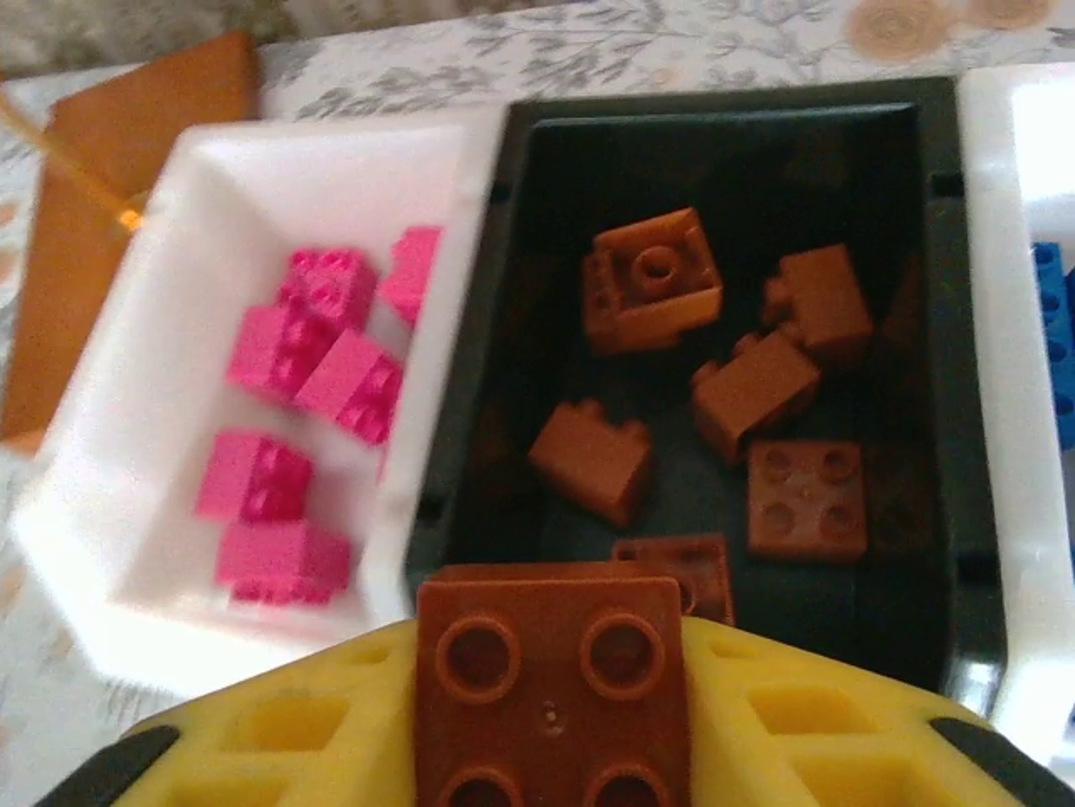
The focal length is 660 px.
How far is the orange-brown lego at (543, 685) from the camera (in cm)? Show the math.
Real span ≈ 3.2 cm
Endpoints: (415, 685), (687, 685)
Apparent span = 687 - 415 = 272 px
Depth = focal length · real span / apparent span = 660 · 3.2 / 272 = 7.8 cm
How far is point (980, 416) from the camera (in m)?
0.133
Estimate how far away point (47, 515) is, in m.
0.182
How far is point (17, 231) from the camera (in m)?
0.358
